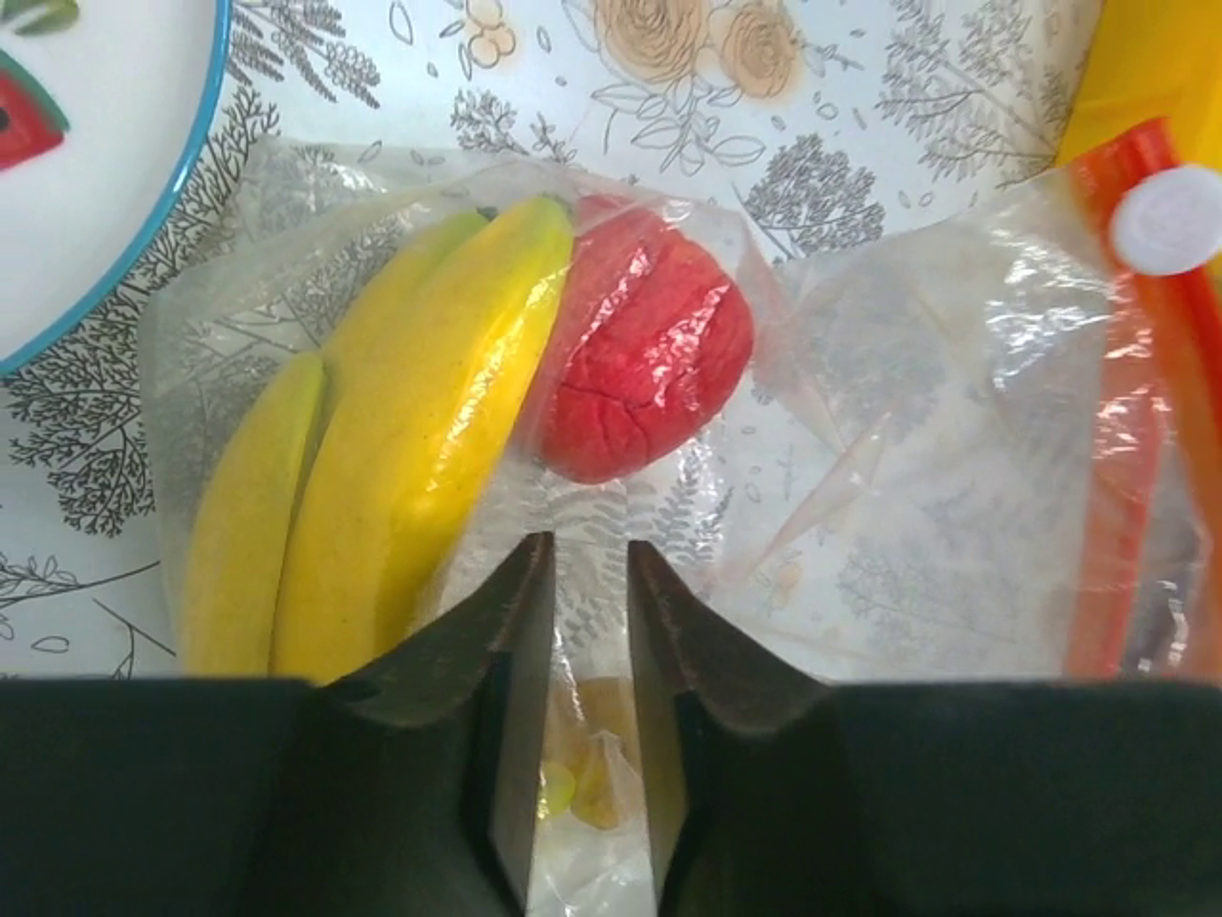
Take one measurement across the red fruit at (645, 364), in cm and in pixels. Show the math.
Physical span ≈ 5.7 cm
Opposite edges: (620, 476), (676, 230)
Apparent span = √((676 - 620)² + (476 - 230)²) = 252 px
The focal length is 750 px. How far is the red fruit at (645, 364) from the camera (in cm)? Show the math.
Depth = focal length × physical span / apparent span = 750 × 5.7 / 252 = 17.0 cm
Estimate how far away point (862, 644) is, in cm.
32.2
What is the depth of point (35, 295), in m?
0.146
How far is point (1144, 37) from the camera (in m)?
0.284
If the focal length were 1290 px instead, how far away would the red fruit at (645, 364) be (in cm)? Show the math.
Depth = focal length × physical span / apparent span = 1290 × 5.7 / 252 = 29.2 cm
